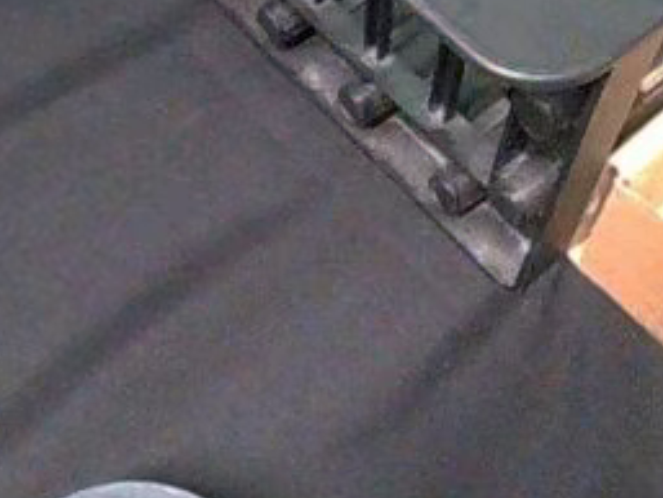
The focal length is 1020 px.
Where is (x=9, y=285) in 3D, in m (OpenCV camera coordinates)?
(-0.075, 0.008, 0.232)

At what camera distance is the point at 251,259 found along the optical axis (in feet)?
0.772

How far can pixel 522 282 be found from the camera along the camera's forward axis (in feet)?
0.746

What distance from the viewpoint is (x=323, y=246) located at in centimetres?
23.7

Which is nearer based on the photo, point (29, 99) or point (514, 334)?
point (514, 334)

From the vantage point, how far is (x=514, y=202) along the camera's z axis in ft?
0.693

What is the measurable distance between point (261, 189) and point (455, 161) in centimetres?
4.7

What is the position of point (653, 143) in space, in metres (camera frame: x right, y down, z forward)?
(0.064, -0.021, 0.204)

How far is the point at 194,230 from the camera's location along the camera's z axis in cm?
23.9

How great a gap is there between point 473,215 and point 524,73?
0.085m

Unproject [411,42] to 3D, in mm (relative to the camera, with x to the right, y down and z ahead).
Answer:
(19, -48, 240)

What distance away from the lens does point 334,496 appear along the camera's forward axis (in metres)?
0.208

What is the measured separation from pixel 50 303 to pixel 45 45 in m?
0.076

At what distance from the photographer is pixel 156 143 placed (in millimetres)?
251

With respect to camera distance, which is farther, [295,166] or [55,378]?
[295,166]

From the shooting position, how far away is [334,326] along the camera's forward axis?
0.745 feet

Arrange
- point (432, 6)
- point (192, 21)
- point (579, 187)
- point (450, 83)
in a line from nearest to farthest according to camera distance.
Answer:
point (432, 6), point (579, 187), point (450, 83), point (192, 21)

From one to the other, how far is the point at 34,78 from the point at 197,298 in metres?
0.078

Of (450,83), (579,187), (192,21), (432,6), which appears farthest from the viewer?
(192,21)

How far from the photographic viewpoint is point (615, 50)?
6.07 inches

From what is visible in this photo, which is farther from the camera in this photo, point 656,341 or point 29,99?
point 29,99

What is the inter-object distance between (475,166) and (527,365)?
0.147 feet

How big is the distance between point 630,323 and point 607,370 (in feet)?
0.042
